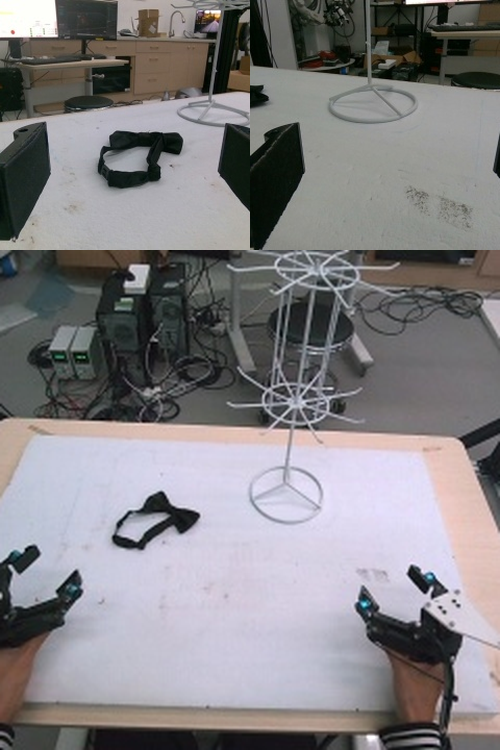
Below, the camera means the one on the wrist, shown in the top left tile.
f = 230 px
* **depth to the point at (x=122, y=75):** 9.7 ft
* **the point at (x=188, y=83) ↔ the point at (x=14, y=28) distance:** 8.7 ft
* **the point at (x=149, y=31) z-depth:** 9.8 ft
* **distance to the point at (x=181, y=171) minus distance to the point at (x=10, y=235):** 0.6 ft
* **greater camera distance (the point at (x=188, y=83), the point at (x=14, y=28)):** The point at (x=188, y=83)
